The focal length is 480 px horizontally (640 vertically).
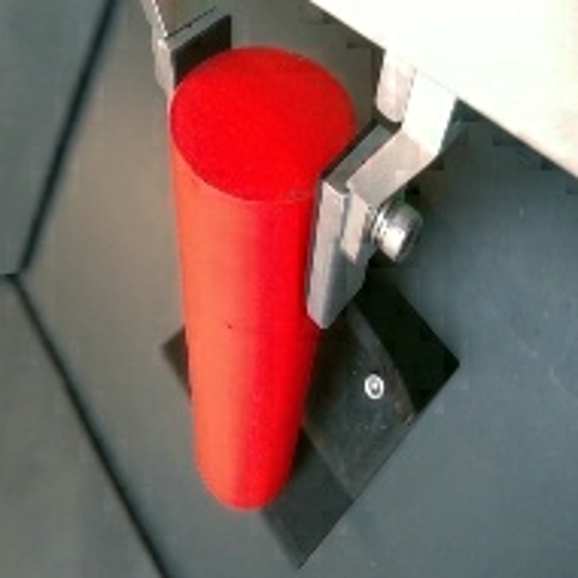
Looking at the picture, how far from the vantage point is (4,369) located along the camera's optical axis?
375 millimetres

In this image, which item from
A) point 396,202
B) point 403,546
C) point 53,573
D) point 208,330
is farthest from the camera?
point 53,573

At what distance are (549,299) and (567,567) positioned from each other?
87mm

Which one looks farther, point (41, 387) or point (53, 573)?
point (41, 387)

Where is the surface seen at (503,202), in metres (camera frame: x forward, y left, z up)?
(0.218, -0.093, 0.028)

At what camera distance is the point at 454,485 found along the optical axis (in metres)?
0.23

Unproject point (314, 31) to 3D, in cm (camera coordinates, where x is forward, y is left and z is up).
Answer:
(25.6, -1.3, 10.1)

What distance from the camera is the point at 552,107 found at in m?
0.07

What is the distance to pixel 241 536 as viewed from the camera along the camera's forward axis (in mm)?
297

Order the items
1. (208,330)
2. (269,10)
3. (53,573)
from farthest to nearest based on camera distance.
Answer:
(53,573)
(269,10)
(208,330)

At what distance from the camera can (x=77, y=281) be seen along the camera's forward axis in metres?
0.36

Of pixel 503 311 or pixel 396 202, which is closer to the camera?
pixel 396 202

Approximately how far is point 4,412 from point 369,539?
0.968 feet

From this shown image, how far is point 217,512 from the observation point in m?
0.31

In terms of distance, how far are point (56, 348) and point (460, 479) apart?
1.048 ft

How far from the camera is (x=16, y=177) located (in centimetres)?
36.3

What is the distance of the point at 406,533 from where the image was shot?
245mm

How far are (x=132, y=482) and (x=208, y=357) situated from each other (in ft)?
0.74

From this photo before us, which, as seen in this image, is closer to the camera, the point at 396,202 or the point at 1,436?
the point at 396,202

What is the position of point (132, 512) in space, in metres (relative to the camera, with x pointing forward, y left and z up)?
(0.346, 0.119, -0.128)

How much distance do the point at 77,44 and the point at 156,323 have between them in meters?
0.16

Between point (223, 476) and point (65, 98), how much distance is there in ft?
0.84

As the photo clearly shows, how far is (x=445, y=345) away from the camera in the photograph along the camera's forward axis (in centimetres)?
23.2
